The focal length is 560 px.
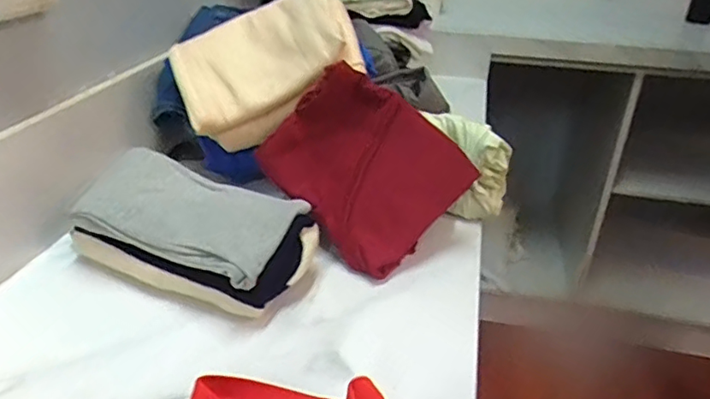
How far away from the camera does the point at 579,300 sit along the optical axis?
1.643 m

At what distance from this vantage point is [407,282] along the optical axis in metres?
0.600

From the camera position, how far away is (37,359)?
1.588ft

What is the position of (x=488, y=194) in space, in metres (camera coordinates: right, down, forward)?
(0.165, -0.006, 0.696)

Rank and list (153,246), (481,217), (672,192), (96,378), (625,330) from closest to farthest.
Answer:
1. (96,378)
2. (153,246)
3. (481,217)
4. (672,192)
5. (625,330)

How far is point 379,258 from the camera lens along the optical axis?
0.616 meters

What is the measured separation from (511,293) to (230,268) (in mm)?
1246

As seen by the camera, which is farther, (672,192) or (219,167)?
(672,192)

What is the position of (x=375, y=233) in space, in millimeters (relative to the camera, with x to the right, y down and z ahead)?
(22, 37, 618)

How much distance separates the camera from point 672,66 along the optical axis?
101.5cm

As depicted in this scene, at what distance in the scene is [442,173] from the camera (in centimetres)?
62.9

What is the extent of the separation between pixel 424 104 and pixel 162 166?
340 millimetres

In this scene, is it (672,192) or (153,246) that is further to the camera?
(672,192)

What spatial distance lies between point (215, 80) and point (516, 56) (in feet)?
2.189

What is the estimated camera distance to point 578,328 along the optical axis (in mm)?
1605

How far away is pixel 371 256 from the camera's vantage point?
0.617 metres

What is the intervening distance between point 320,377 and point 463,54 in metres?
0.850

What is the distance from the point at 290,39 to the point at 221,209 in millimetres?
224

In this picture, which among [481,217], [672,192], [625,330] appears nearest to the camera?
[481,217]

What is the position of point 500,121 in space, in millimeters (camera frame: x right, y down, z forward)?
(356, -191, 1378)

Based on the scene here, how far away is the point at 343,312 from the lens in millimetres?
559

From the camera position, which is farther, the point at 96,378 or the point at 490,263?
the point at 490,263

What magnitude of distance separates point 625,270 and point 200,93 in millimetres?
1255
